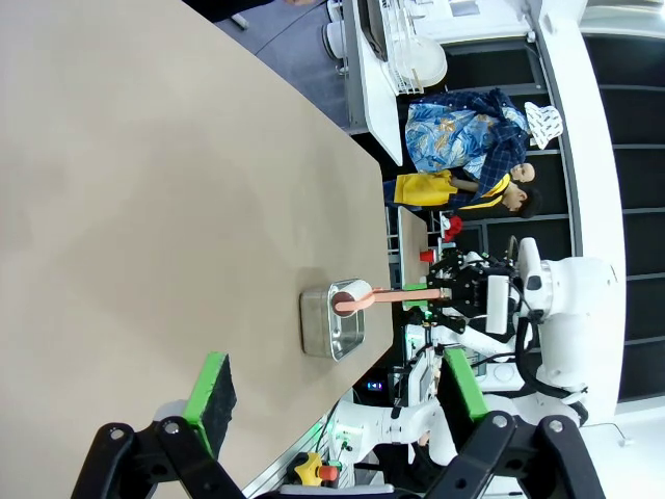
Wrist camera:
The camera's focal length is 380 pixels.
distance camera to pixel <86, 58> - 24.2 centimetres
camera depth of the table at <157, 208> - 32.9 centimetres
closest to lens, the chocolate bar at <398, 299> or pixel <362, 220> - not in frame
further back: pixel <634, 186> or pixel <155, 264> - pixel <634, 186>
